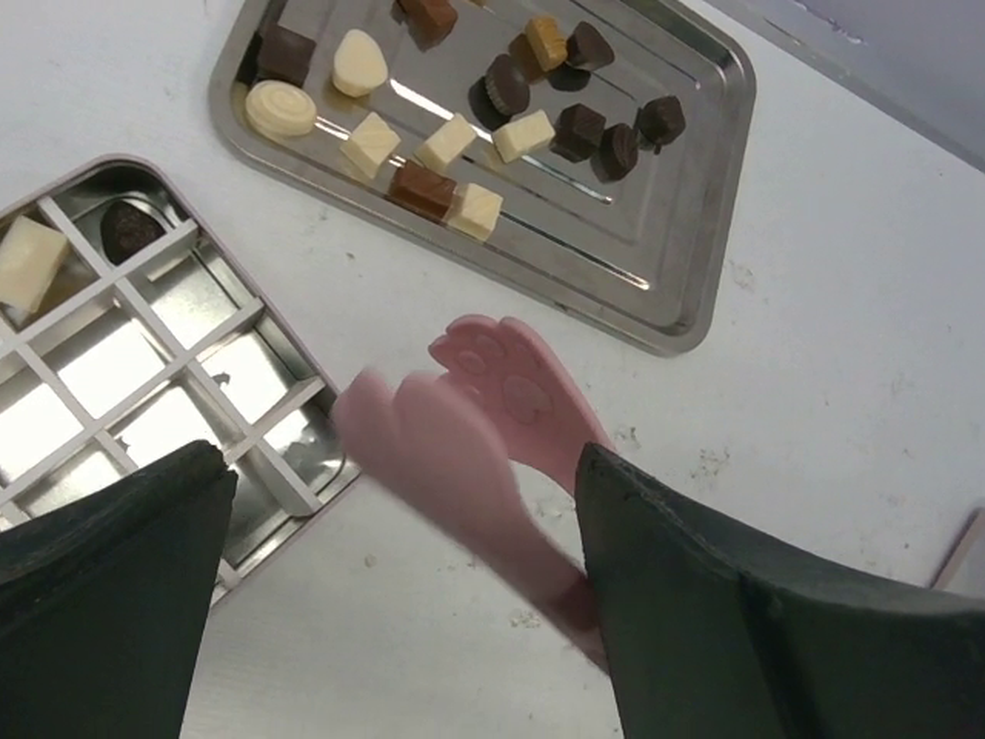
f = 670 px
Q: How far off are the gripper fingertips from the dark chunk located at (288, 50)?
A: 30.0 cm.
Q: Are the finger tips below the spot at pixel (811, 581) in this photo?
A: No.
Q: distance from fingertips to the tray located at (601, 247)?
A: 33.5 cm.
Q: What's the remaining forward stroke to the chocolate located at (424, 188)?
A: 24.6 cm.
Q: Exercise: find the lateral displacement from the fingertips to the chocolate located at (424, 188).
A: Right by 0.6 cm.
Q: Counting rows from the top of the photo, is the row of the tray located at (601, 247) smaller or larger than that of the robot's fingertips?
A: Smaller.
